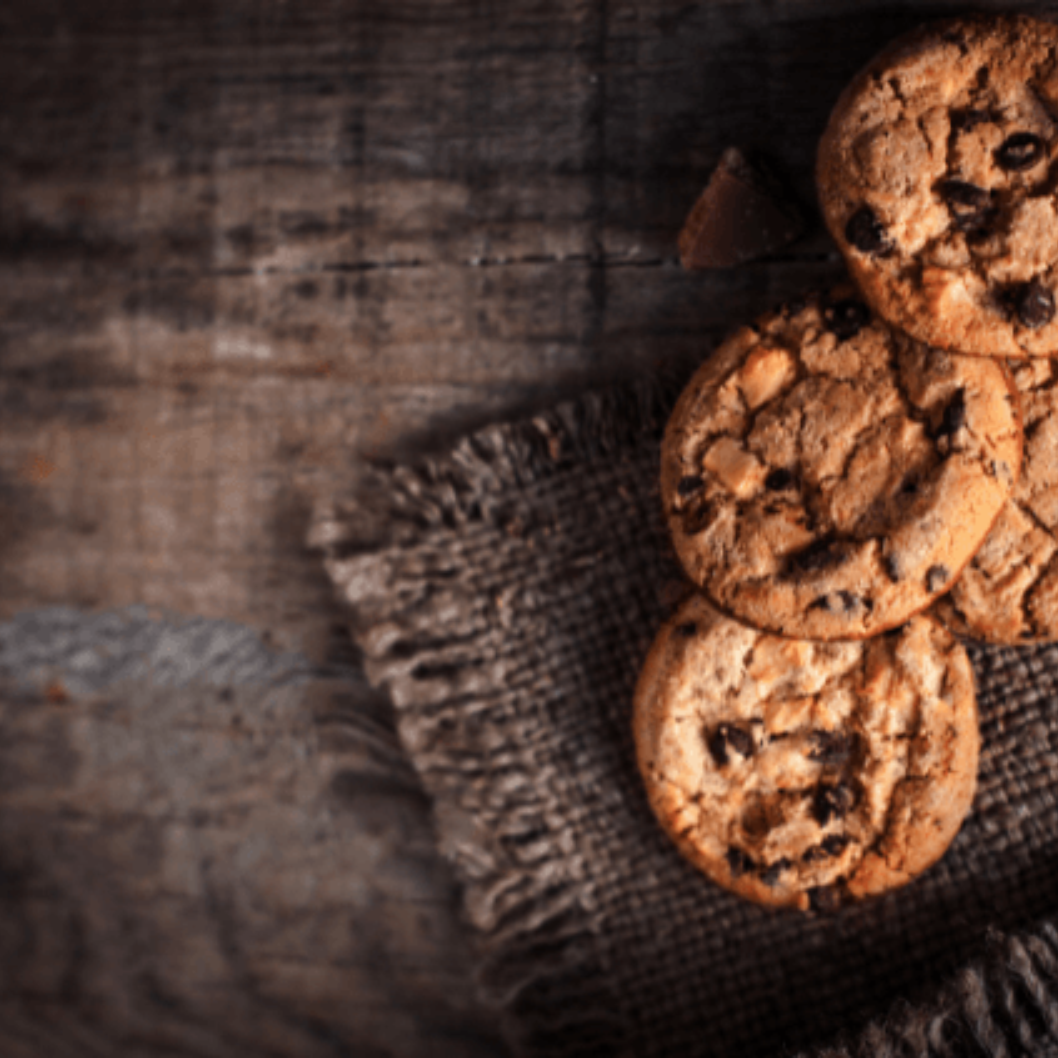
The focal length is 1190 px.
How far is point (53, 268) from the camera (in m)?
0.265
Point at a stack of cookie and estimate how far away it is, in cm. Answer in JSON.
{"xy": [921, 461], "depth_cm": 20.1}
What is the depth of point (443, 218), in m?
0.245
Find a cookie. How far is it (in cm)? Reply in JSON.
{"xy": [1004, 186], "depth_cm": 19.9}
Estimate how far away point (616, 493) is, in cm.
23.5
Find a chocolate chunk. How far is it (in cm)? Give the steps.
Position in the image: (739, 216)
Endpoints: (679, 256), (786, 188)
Size in pixels = √((786 − 679)² + (256 − 188)²) = 127 px
Actual size ≈ 2.4 cm
Depth = focal length × actual size / size in pixels = 1190 × 2.4 / 127 = 22.5 cm
